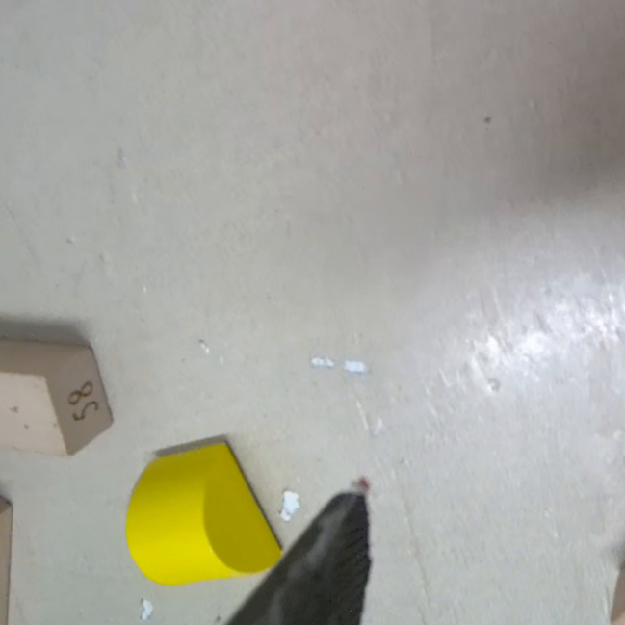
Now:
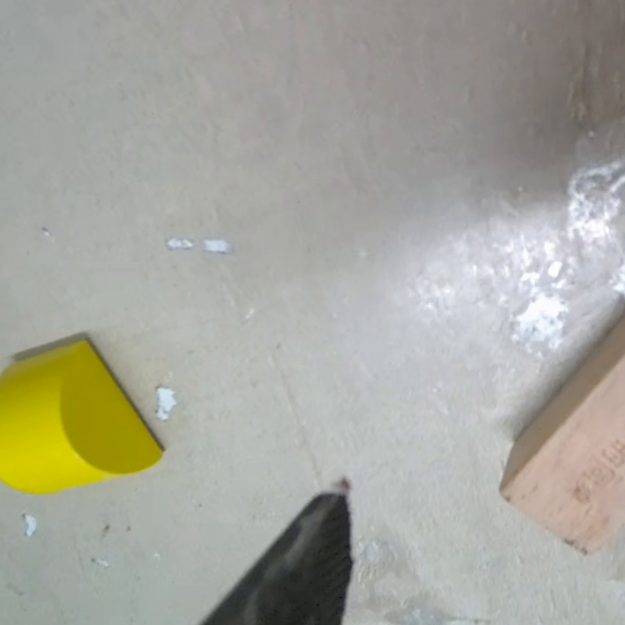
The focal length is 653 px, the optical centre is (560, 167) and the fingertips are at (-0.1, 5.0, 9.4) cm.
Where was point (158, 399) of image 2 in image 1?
[283, 501]
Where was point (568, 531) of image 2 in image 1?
out of view
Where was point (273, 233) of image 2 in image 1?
[407, 358]
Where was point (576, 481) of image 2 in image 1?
out of view
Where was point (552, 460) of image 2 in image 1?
out of view
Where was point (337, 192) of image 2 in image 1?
[471, 326]
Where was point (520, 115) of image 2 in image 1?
out of view
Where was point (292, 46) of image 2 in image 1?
[443, 200]
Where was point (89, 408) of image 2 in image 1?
[228, 511]
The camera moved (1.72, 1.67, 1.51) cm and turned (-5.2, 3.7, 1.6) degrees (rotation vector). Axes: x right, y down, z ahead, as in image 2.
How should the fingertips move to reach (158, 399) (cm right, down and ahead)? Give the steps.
Match in image 1: (283, 501)
Lens distortion: small
Without the rotation = (283, 501) rotated by (5.2, -3.7, -1.6) degrees = (253, 446)
Parallax in x = 253 - 158 = 95 px
Pixels from centre = 253 - 560 = -307 px
Depth = (focal length * move right - pixels from centre * move ahead) / parallax = (653 * 1.72 - (-307) * 1.51) / 95 = (1123.16 - (-463.57)) / 95 = 1586.73 / 95 = 16.7 cm
Right of the camera ~ -10.3 cm
Down from the camera ~ 5.5 cm
Offset = (right, down, depth) - fingertips = (-10.3, 5.5, 16.7) - (-0.1, 5.0, 9.4) = (-10.2, 0.5, 7.3) cm
Between the fingers? no
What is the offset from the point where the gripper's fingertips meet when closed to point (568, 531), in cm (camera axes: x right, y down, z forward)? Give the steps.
Match in image 1: out of view, so can't triangulate
Depth ~ 14.0 cm
Right of the camera ~ 0.2 cm
Down from the camera ~ 7.3 cm
Offset = (right, down, depth) - fingertips = (0.2, 7.3, 14.0) - (-0.1, 5.0, 9.4) = (0.3, 2.3, 4.6) cm
Between the fingers? no
